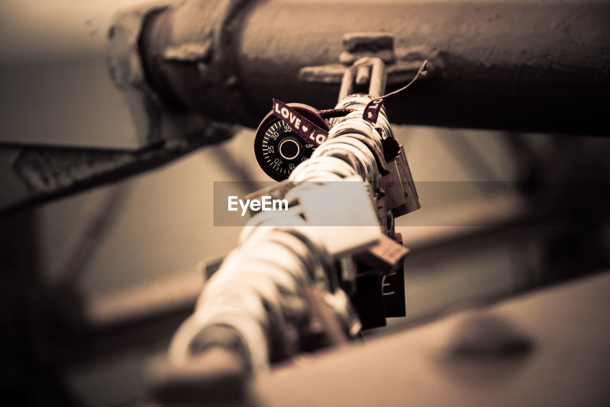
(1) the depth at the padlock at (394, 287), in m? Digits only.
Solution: 0.56
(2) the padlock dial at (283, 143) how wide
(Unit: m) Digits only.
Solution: 0.05
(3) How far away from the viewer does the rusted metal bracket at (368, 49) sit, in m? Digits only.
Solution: 0.69
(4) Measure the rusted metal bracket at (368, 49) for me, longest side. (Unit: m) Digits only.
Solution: 0.10
